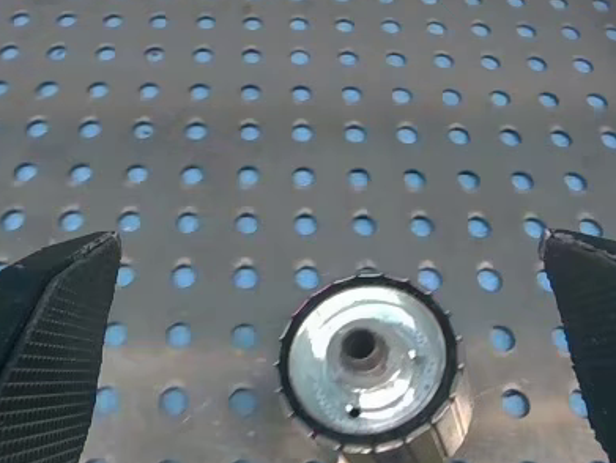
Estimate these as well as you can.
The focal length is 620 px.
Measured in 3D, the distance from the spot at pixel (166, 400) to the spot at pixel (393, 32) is 0.165 metres.
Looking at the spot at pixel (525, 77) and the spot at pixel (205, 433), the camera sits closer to the spot at pixel (205, 433).
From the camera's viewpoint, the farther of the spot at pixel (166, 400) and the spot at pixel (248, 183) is the spot at pixel (248, 183).
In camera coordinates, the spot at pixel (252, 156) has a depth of 0.214 metres.
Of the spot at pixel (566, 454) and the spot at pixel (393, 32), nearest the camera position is the spot at pixel (566, 454).
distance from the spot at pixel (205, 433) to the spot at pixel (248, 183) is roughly 0.081 metres
